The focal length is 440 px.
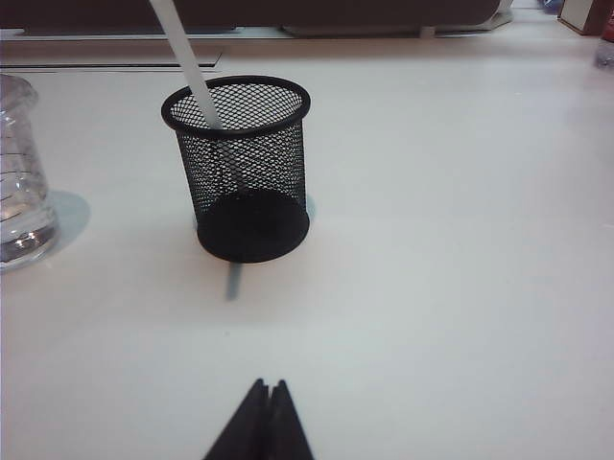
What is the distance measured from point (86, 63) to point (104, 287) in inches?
18.80

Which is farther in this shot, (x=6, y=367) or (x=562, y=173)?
(x=562, y=173)

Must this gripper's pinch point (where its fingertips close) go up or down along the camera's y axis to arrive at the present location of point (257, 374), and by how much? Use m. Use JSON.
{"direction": "down", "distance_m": 0.041}

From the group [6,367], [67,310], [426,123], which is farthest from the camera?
[426,123]

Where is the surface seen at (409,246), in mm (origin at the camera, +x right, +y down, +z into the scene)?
(69, 13, 313)

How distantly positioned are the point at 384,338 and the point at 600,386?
112mm

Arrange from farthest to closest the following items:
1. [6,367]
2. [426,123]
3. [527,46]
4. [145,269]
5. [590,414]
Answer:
[527,46] > [426,123] > [145,269] > [6,367] > [590,414]

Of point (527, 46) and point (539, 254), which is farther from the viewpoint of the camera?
point (527, 46)

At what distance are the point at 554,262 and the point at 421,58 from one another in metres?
0.430

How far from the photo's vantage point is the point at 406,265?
29.8 cm

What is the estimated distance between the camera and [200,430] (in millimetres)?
210

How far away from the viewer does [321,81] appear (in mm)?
566

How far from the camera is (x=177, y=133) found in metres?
0.258

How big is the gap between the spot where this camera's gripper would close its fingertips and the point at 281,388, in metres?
0.137

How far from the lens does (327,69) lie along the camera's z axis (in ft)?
1.985

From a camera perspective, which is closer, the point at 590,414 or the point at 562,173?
the point at 590,414

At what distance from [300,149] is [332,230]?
7.2 centimetres

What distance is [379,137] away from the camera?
0.446 m

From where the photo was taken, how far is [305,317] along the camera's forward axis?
10.37 inches

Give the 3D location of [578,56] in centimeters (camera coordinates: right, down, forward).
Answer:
(38.9, -25.3, 64.0)

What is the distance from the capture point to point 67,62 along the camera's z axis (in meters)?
0.632

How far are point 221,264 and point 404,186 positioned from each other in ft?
0.563

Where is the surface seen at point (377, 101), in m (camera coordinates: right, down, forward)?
(0.077, -0.151, 0.517)

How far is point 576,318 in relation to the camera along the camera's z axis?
261 mm

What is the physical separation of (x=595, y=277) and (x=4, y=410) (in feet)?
1.158

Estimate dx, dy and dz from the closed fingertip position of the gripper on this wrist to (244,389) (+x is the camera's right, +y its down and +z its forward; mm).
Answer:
(-27, 46, 131)

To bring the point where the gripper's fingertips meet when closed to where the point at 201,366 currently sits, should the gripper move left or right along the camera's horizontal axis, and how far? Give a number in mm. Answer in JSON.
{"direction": "left", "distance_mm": 51}
